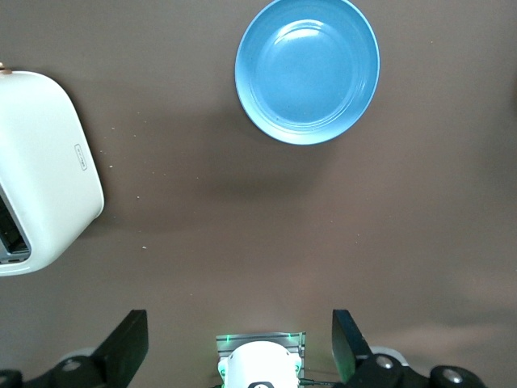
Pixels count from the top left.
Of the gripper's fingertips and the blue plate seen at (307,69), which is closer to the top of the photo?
the blue plate seen at (307,69)
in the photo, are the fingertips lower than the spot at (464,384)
no
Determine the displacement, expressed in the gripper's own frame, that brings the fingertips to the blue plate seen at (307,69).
right: 8 cm, up: 22 cm, forward: 30 cm
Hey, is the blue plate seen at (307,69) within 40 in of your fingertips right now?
yes
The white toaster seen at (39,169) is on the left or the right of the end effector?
left
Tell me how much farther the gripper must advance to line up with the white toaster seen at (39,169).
20 cm
